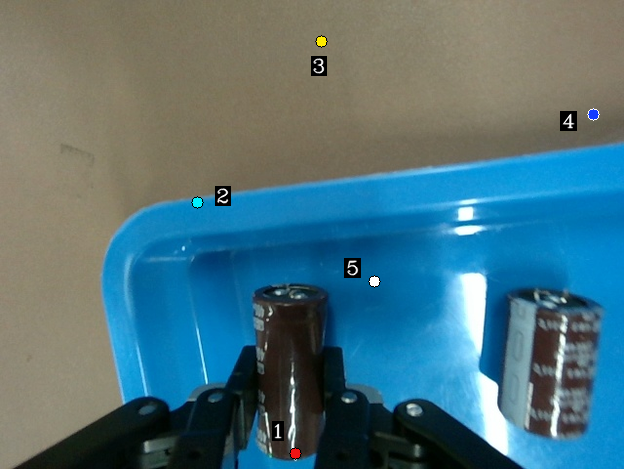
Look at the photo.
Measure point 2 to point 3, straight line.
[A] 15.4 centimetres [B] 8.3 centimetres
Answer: B
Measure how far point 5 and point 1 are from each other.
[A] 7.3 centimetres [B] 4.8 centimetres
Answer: A
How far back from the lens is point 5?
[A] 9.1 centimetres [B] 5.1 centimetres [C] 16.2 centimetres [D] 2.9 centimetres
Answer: C
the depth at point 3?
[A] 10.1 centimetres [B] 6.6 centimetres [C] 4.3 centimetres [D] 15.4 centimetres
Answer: D
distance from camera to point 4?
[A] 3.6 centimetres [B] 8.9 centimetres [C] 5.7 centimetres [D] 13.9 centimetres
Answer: D
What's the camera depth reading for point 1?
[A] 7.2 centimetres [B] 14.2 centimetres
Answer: B
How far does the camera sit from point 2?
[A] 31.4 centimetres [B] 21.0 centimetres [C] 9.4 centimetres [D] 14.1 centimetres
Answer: D
